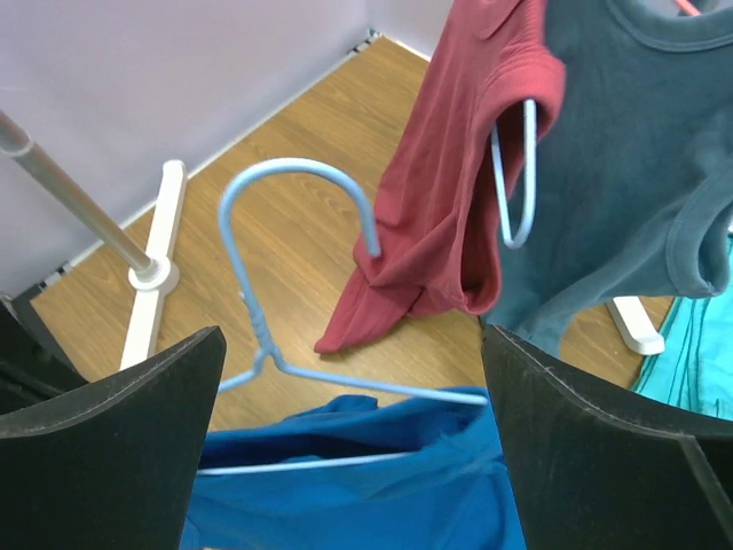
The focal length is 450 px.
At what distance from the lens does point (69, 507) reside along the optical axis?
0.074m

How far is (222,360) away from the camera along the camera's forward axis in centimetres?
14.9

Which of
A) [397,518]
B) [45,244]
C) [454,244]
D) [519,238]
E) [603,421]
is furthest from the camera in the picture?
[45,244]

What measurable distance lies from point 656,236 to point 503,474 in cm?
25.6

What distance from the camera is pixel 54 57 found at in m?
0.498

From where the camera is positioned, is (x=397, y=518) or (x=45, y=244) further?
(x=45, y=244)

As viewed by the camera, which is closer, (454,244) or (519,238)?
(519,238)

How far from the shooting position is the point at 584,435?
0.079 metres

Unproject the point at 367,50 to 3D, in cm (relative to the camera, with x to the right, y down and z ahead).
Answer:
(-0.4, -39.8, 78.6)

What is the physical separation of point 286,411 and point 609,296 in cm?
35.8

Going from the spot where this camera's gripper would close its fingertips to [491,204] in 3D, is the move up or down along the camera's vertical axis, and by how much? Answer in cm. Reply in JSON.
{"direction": "up", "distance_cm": 6.7}

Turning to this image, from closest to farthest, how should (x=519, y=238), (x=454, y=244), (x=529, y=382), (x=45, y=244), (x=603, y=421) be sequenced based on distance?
(x=603, y=421) < (x=529, y=382) < (x=519, y=238) < (x=454, y=244) < (x=45, y=244)

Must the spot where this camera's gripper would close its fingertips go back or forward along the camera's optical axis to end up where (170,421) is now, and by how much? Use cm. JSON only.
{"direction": "back", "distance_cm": 4.0}

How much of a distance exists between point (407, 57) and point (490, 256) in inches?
22.21

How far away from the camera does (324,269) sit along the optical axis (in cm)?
59.5

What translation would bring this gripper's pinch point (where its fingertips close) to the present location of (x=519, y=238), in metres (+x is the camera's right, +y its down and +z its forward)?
(0.067, -0.035, 0.034)

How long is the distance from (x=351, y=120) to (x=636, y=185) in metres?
0.473

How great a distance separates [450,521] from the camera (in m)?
0.419

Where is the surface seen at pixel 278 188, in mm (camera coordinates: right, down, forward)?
(-133, -131, 662)

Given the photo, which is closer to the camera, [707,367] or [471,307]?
[471,307]

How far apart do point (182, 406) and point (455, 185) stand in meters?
0.328

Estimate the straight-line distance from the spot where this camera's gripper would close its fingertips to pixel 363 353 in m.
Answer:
0.398

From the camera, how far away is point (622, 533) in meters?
0.070

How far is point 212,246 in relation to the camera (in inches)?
24.61

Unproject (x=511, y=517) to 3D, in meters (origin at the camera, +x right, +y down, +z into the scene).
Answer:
(0.131, 0.222, 0.412)

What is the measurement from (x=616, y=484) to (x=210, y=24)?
70.4cm

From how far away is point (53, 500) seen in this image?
0.230ft
